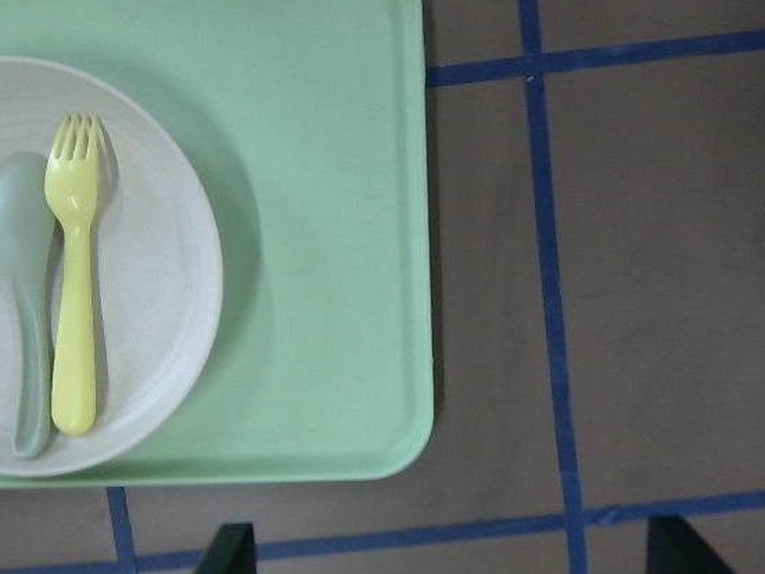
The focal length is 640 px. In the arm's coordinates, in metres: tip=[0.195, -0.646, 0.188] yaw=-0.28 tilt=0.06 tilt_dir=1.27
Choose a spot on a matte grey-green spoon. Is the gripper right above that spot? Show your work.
Matte grey-green spoon: pixel (18, 221)
Spot straight below the gripper: (425, 400)
Error right in the image ≈ -0.200 m
Error up in the image ≈ 0.096 m
Image right, in the arm's axes = (cos(yaw), sin(yaw)) = (cos(-0.28), sin(-0.28)) = (0.961, -0.276)
Image up, in the arm's axes = (-sin(yaw), cos(yaw)) = (0.276, 0.961)
Move = error right * image right + error up * image up = -0.200 * (0.961, -0.276) + 0.096 * (0.276, 0.961) = (-0.166, 0.147) m
New position = tip + move = (0.195, -0.646) + (-0.166, 0.147) = (0.029, -0.499) m
Distance to move = sqrt((-0.166)^2 + 0.147^2) = 0.222 m
Lined up (within 0.02 m)? 0.222 >= 0.02, so no
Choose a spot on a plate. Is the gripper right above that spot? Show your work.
Plate: pixel (157, 280)
Spot straight below the gripper: (425, 400)
Error right in the image ≈ -0.136 m
Error up in the image ≈ 0.065 m
Image right, in the arm's axes = (cos(yaw), sin(yaw)) = (cos(-0.28), sin(-0.28)) = (0.961, -0.276)
Image up, in the arm's axes = (-sin(yaw), cos(yaw)) = (0.276, 0.961)
Move = error right * image right + error up * image up = -0.136 * (0.961, -0.276) + 0.065 * (0.276, 0.961) = (-0.113, 0.100) m
New position = tip + move = (0.195, -0.646) + (-0.113, 0.100) = (0.082, -0.546) m
Distance to move = sqrt((-0.113)^2 + 0.100^2) = 0.151 m
Lined up (within 0.02 m)? 0.151 >= 0.02, so no
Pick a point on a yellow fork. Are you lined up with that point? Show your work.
Yellow fork: pixel (71, 172)
Spot straight below the gripper: (425, 400)
Error right in the image ≈ -0.170 m
Error up in the image ≈ 0.119 m
Image right, in the arm's axes = (cos(yaw), sin(yaw)) = (cos(-0.28), sin(-0.28)) = (0.961, -0.276)
Image up, in the arm's axes = (-sin(yaw), cos(yaw)) = (0.276, 0.961)
Move = error right * image right + error up * image up = -0.170 * (0.961, -0.276) + 0.119 * (0.276, 0.961) = (-0.131, 0.161) m
New position = tip + move = (0.195, -0.646) + (-0.131, 0.161) = (0.064, -0.485) m
Distance to move = sqrt((-0.131)^2 + 0.161^2) = 0.208 m
Lined up (within 0.02 m)? 0.208 >= 0.02, so no
